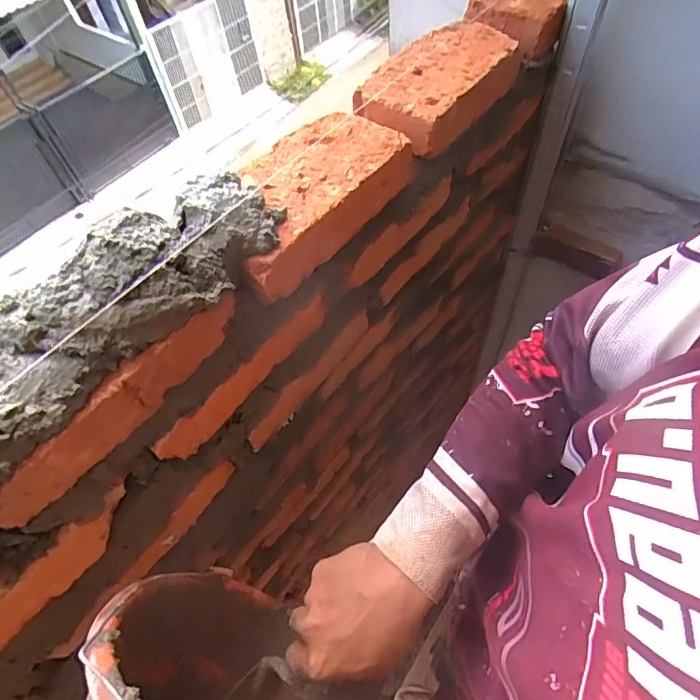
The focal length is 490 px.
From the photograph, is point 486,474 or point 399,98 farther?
point 399,98

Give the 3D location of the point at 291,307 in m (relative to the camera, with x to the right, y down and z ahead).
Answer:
(-0.050, -0.037, 0.427)

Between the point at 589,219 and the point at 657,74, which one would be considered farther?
the point at 589,219

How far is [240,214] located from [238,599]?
34.4 cm

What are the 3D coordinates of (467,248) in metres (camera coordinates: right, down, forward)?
(0.190, -0.163, 0.780)

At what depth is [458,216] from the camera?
2.095 feet

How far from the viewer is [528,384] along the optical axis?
36.9 cm

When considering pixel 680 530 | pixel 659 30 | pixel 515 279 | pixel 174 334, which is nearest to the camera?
pixel 680 530

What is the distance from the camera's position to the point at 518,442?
36.2 cm

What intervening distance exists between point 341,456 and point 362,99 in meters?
0.521

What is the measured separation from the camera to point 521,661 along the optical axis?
30.6 centimetres

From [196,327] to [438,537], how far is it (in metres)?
0.224

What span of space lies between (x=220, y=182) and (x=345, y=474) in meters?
0.624

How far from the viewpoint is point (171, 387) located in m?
0.356

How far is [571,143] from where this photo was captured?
0.755m

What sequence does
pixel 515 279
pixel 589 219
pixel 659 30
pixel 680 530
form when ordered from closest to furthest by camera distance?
1. pixel 680 530
2. pixel 659 30
3. pixel 589 219
4. pixel 515 279

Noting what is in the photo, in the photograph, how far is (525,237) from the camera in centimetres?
88.6

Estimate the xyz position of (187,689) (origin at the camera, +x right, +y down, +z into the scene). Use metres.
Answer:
(-0.139, 0.291, 0.428)

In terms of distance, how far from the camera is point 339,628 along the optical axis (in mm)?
350

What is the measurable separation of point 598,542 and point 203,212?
31.4 centimetres

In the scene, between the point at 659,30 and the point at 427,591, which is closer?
the point at 427,591

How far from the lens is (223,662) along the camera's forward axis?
1.476 ft

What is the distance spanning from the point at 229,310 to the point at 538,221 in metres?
0.677
